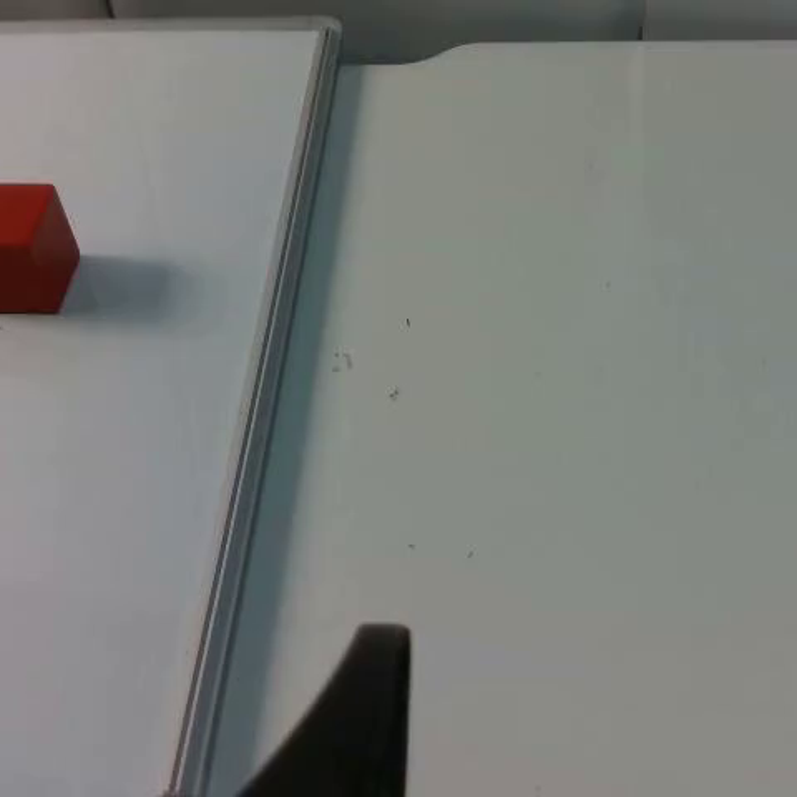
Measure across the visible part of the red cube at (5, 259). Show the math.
Physical span ≈ 6.6 cm
Edges: (5, 185), (5, 312)
Span in pixels = 312 - 185 = 127 px
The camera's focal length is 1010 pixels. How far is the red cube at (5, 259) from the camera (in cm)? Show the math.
Distance from the camera = focal length · physical span / span in pixels = 1010 · 6.6 / 127 = 52.5 cm
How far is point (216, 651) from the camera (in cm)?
41.9
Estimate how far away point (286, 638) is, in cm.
42.7
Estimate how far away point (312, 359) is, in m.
0.532
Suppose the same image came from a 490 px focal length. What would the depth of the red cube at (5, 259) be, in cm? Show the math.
Distance from the camera = focal length · physical span / span in pixels = 490 · 6.6 / 127 = 25.5 cm
